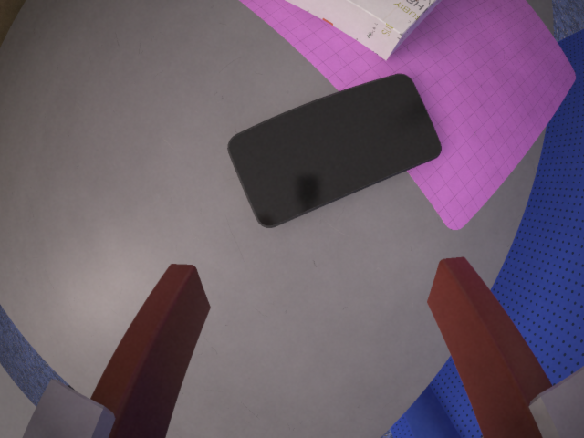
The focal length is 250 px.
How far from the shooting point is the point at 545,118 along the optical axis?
159 millimetres

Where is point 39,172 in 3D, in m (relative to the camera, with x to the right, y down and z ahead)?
(-0.324, -0.056, 0.206)

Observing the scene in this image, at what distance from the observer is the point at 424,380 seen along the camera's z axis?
0.20 meters

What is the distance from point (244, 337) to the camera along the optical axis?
0.21 m

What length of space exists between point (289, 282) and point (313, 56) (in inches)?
7.21

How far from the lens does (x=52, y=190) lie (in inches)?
8.11

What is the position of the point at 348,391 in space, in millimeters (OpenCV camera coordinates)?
(51, 173, 208)

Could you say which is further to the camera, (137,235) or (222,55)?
(137,235)

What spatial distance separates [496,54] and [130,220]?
1.293 ft

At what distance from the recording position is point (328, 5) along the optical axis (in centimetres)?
14.5

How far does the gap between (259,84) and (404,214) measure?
0.509ft

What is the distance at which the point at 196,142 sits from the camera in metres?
0.19

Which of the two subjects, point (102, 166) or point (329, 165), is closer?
point (329, 165)

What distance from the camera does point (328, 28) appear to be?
0.17 m

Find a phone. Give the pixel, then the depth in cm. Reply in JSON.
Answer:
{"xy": [332, 148], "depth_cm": 17.4}

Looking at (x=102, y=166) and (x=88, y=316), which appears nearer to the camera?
(x=102, y=166)

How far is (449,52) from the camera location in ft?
0.54

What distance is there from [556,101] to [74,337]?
26.67 inches
